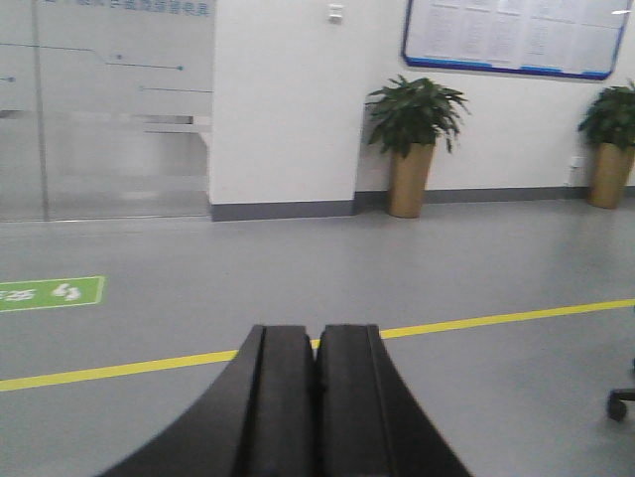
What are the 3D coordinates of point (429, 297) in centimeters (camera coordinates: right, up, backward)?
(55.9, -37.2, -224.0)

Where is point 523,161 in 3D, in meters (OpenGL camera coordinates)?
(1.581, 0.406, -3.575)

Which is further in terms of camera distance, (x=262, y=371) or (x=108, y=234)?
(x=108, y=234)

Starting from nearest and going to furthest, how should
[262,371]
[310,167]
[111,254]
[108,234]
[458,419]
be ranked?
1. [262,371]
2. [458,419]
3. [111,254]
4. [108,234]
5. [310,167]

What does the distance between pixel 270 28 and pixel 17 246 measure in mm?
1755

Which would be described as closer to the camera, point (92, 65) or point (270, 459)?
point (270, 459)

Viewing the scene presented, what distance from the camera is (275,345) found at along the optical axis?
11.8 cm

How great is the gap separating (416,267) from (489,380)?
3.026 ft

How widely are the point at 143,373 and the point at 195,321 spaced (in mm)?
353

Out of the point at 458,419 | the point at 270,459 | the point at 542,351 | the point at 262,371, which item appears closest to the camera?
the point at 270,459

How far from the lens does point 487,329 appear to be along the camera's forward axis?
78.47 inches

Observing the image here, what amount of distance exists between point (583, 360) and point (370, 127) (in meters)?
1.90

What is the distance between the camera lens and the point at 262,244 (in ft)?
8.91

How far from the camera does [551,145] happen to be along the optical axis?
11.695 ft

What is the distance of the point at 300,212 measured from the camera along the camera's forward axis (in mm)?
3161

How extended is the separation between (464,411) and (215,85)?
208.2 centimetres

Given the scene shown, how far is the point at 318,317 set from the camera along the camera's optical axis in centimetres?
199.7

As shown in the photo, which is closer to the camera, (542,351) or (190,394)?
(190,394)

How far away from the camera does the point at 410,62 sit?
10.343 feet

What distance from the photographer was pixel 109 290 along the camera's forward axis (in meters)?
2.11

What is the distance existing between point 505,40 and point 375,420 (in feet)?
11.58

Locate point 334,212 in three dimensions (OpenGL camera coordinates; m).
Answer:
(0.181, 0.031, -3.222)

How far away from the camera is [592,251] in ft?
9.62
